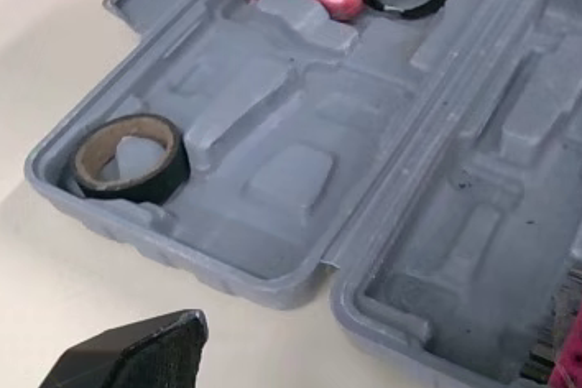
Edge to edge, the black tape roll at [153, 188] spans 43 millimetres.
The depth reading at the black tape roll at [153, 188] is 235 millimetres.
